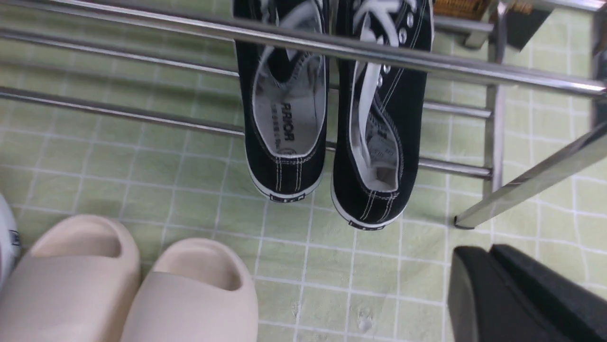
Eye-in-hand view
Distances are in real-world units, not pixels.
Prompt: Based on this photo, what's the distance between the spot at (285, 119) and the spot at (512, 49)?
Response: 30.4 cm

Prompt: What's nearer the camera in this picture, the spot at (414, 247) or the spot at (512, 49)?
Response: the spot at (414, 247)

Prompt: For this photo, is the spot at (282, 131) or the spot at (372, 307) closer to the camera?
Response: the spot at (282, 131)

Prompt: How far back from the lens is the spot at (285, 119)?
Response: 34.5 cm

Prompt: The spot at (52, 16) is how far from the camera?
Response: 49.5 cm

